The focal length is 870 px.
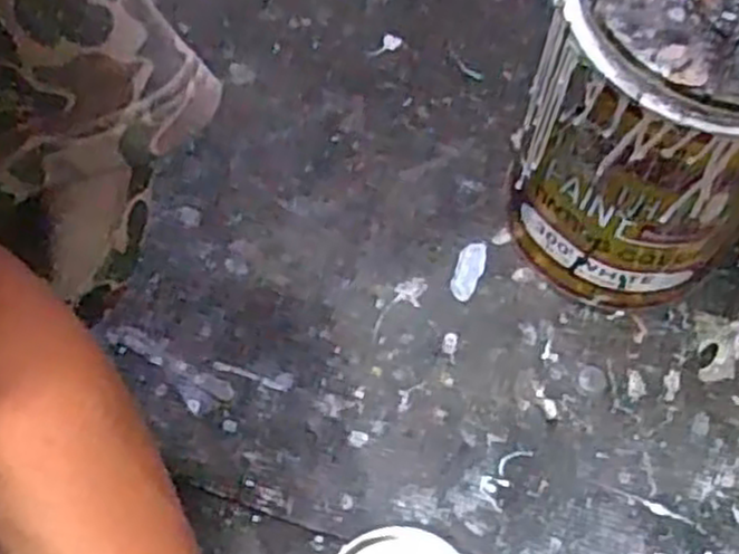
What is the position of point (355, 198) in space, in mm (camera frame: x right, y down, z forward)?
(-9, -56, 648)

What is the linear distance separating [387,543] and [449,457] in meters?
0.071

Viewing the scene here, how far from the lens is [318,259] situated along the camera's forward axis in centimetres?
62.4

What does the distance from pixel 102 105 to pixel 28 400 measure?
4.59 inches

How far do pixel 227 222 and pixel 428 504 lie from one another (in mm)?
248

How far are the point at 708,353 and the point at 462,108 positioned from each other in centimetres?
25.9

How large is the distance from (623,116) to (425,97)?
0.888 ft

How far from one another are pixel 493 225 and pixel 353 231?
0.331 ft

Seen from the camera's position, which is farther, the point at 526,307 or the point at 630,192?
the point at 526,307

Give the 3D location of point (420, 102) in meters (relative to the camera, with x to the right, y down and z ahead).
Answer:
(0.040, -0.133, 0.687)

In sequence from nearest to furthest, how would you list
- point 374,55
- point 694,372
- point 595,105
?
1. point 595,105
2. point 694,372
3. point 374,55

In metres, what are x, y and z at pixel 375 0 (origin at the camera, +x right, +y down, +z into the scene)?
(0.006, -0.223, 0.736)

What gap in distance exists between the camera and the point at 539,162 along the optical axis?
53.4cm

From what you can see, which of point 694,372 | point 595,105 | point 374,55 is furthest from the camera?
point 374,55

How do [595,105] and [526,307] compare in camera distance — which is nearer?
[595,105]

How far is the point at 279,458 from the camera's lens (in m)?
0.555

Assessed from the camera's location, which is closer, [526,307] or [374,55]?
[526,307]

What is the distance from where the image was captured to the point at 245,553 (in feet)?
1.736

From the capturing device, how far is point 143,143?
1.181 ft

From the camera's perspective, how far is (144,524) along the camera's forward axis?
325 millimetres

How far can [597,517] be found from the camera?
54.3cm

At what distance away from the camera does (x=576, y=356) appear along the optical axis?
592 mm

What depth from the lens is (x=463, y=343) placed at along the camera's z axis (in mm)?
587
